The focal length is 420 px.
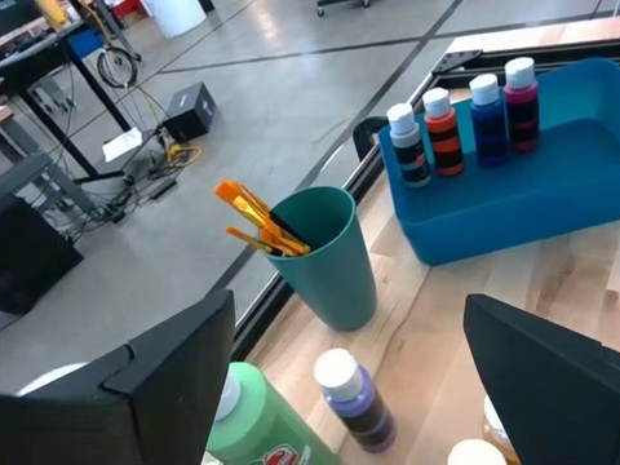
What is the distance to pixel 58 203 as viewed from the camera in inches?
106.99

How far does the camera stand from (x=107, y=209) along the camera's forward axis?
2700mm

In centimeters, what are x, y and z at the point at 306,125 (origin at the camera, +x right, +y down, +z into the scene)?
(-2.0, -66.2, 260.8)

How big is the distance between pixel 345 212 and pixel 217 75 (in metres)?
3.999

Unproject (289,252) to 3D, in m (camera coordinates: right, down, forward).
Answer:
(-0.015, 0.015, 0.308)

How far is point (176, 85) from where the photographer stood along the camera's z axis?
13.719 feet

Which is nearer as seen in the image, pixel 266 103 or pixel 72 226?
pixel 72 226

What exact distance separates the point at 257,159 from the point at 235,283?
0.989m

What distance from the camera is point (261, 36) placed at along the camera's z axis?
14.185 ft

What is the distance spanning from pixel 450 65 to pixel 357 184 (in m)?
0.283

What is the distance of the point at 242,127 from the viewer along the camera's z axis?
294.8 centimetres

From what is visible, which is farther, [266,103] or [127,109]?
[127,109]

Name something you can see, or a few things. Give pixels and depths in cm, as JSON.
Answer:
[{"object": "purple bottle", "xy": [350, 390], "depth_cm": 25.7}]

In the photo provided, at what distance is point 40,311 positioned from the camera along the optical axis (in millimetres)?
2231

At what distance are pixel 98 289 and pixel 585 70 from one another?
2.269 meters

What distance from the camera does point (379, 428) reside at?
29.0cm

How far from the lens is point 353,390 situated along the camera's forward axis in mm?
259

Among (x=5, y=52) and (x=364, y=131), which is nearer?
(x=364, y=131)
